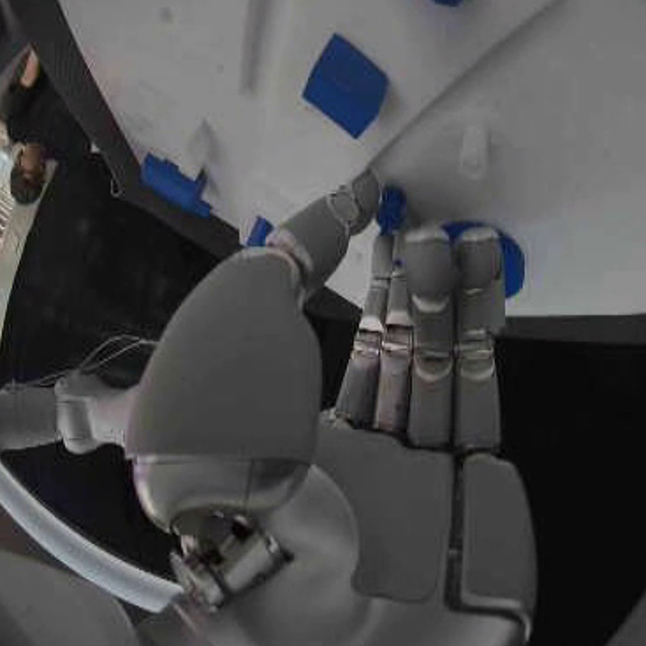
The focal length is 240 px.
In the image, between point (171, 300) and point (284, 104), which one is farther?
point (171, 300)

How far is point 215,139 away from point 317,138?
86 mm

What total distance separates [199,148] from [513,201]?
185 millimetres

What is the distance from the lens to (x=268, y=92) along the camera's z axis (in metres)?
0.087

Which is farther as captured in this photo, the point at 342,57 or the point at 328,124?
the point at 328,124

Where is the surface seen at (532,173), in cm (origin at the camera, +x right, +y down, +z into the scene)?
(8.1, -4.4, 6.3)

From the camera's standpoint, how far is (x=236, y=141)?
0.129 m

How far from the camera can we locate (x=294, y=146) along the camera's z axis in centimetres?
11.2

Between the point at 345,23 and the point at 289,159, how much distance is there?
0.267ft

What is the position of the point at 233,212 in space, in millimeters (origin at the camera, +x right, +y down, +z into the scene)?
(-99, -96, 240)

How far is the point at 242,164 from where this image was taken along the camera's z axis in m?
0.151

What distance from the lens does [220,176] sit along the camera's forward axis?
7.11 inches

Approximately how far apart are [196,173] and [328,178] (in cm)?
12.0

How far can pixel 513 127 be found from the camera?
54 millimetres

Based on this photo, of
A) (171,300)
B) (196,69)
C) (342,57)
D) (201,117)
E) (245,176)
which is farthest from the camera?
(171,300)

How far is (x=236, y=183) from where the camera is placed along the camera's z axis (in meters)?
0.179

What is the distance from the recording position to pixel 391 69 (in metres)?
0.054

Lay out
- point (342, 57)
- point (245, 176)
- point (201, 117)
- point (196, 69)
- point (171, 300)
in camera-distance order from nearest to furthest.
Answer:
point (342, 57), point (196, 69), point (201, 117), point (245, 176), point (171, 300)

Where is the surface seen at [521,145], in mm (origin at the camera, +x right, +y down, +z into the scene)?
(71, -48, 57)

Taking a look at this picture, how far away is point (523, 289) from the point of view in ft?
0.418

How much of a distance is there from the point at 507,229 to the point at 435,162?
0.161 feet

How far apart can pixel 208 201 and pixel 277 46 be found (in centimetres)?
22.0

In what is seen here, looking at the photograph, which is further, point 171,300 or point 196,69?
point 171,300
